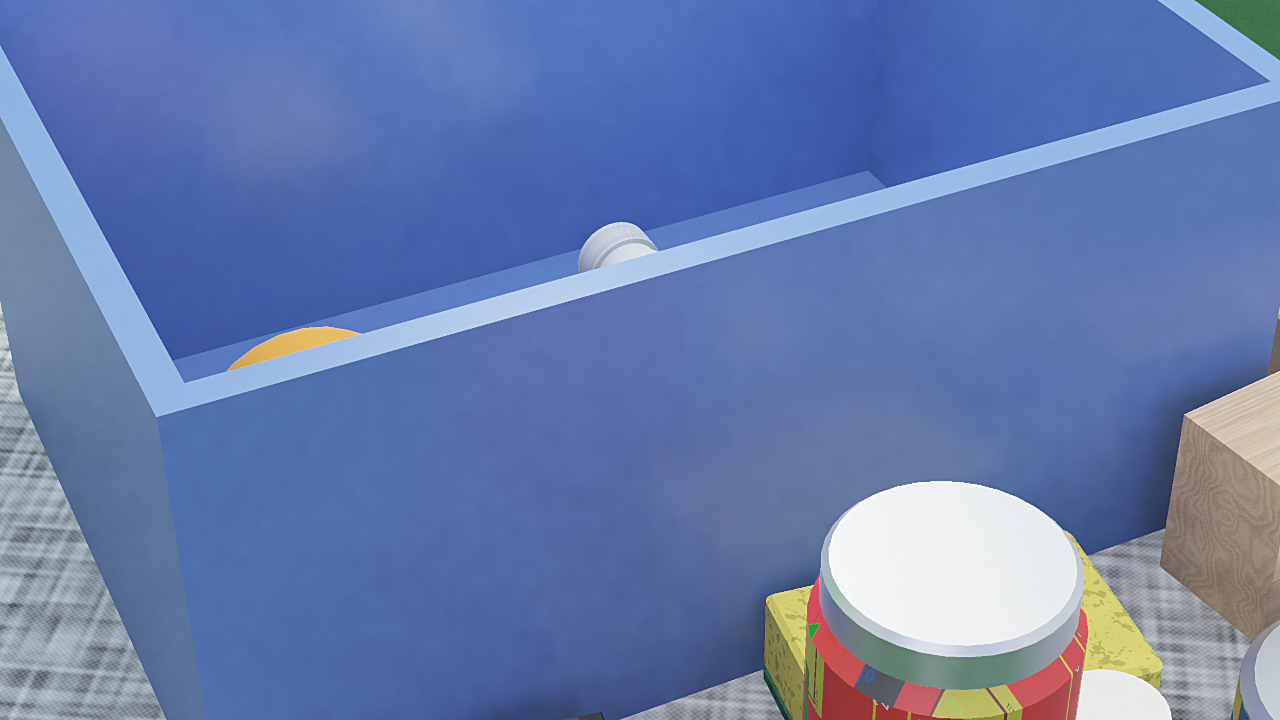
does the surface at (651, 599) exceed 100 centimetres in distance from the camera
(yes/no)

No

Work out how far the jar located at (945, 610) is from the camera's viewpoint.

Approximately 58.5 centimetres

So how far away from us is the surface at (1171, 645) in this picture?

Approximately 79.5 centimetres

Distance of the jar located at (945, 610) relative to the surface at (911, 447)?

Approximately 17.9 centimetres

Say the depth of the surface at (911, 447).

Approximately 76.0 centimetres

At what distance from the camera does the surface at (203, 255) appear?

Approximately 90.2 centimetres

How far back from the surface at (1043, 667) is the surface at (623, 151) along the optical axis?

Approximately 37.8 centimetres

